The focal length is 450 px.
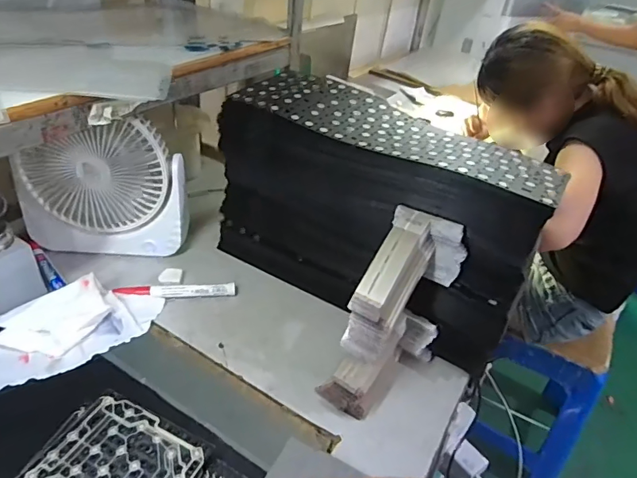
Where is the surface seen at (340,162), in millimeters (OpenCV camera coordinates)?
(24, -82, 479)

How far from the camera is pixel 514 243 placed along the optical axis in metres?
0.417

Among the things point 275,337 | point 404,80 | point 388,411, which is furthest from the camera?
point 404,80

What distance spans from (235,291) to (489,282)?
294 mm

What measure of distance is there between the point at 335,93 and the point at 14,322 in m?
0.439

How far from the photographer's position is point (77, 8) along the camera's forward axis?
2.094ft

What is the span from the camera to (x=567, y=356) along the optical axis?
3.830 feet

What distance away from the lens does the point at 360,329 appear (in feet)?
1.364

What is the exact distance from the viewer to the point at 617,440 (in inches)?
61.49

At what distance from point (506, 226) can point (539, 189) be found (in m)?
0.043

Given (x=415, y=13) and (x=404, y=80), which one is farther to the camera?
(x=415, y=13)

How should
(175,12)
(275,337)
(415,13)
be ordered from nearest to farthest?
(275,337) → (175,12) → (415,13)

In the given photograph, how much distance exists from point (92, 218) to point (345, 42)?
1048 millimetres

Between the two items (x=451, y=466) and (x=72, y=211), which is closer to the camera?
(x=72, y=211)

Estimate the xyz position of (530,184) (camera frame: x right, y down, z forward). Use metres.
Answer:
(0.196, -0.050, 0.415)

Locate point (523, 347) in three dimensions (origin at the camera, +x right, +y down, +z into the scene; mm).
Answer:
(511, 272, 1120)

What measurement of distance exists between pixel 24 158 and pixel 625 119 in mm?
987

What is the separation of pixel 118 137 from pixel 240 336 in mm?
268

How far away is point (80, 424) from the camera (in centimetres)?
39.0

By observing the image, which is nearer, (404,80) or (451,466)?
(451,466)

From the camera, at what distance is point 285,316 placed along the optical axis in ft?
1.766

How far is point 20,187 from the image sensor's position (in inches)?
21.10

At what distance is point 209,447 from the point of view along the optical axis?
38.1 centimetres
